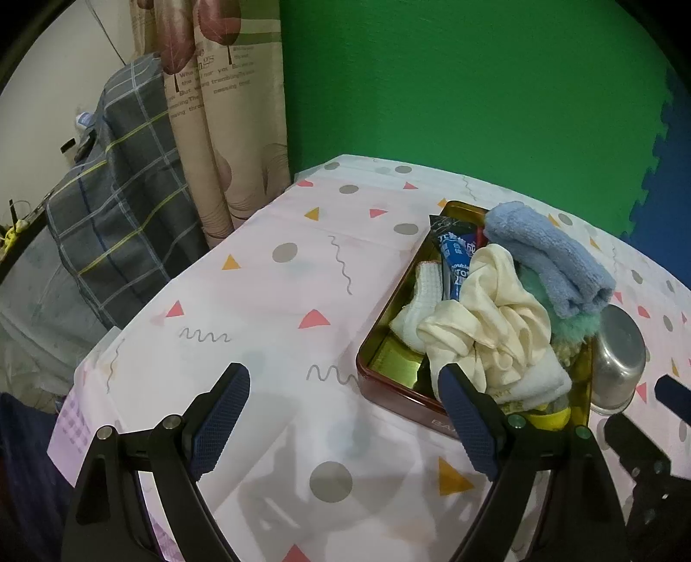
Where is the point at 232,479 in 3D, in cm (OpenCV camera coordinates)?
(-8.5, 14.2, 15.3)

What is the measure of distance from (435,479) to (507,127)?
49.9 centimetres

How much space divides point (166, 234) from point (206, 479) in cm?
62.8

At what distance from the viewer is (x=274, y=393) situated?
0.658 ft

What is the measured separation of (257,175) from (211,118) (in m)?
0.150

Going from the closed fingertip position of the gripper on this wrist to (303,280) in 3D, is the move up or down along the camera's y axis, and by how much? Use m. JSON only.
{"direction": "up", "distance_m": 0.048}

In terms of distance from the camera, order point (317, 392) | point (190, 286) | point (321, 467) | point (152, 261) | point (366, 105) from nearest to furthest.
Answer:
point (321, 467) → point (317, 392) → point (190, 286) → point (366, 105) → point (152, 261)

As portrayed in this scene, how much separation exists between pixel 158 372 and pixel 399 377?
0.236 metres

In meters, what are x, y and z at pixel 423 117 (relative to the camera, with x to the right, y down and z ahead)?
(0.146, -0.324, 0.401)

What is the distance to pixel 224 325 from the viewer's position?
0.250 m

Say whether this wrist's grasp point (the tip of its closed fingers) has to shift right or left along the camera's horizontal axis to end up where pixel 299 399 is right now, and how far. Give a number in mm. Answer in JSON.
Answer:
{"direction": "left", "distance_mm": 35}

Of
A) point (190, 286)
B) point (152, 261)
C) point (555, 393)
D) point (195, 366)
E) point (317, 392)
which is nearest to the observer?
point (555, 393)

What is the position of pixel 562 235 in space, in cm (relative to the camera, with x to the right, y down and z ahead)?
(14.6, -3.9, 13.0)

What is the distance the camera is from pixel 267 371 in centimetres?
21.5

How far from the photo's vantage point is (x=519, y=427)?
0.209ft

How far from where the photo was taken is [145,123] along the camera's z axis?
0.414 meters

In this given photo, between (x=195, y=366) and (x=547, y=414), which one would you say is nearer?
(x=547, y=414)

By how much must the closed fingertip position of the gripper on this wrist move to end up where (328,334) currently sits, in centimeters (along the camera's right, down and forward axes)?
(-1.4, 0.2, 10.3)

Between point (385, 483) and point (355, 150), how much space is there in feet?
1.902

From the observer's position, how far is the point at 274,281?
11.18 inches

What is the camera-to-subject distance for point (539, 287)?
15.1 centimetres

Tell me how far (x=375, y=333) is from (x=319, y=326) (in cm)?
6.8

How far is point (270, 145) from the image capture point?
19.13 inches

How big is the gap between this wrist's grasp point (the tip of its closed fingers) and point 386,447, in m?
0.090

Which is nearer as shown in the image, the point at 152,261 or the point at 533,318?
the point at 533,318

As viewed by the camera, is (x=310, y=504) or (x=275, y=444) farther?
(x=275, y=444)

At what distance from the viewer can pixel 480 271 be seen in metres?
0.137
